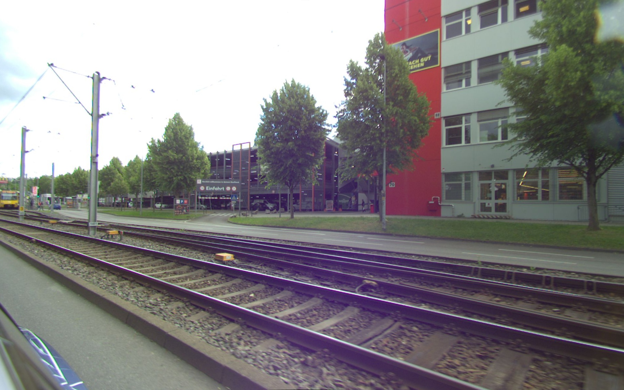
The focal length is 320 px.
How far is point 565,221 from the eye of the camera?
20606mm

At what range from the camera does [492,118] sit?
2470cm

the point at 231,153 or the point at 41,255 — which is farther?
the point at 231,153

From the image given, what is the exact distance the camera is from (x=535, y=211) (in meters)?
22.7

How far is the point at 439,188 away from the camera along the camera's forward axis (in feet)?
88.2

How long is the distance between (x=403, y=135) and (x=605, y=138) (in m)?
9.67

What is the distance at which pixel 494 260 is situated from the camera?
30.2ft

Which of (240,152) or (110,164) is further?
(110,164)

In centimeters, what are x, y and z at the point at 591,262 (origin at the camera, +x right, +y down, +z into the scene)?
(836, 196, 954)

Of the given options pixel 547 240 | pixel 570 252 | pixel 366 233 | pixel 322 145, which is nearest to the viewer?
pixel 570 252

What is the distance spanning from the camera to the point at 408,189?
2854 cm

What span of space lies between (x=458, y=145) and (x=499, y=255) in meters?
17.8

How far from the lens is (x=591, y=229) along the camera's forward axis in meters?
15.7

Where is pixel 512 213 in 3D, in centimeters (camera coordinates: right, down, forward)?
(1496, 139, 2363)

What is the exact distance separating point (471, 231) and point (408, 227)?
3.74m

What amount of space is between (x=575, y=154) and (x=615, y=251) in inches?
163

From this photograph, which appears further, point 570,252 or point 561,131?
point 561,131

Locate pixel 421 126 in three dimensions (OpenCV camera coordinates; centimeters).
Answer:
(730, -415, 2071)

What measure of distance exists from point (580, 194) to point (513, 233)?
888 cm

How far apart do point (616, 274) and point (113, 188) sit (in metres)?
65.2

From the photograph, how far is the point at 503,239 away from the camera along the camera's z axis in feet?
53.5

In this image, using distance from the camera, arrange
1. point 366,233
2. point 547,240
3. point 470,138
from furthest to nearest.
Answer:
point 470,138
point 366,233
point 547,240

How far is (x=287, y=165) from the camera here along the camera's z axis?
26102mm
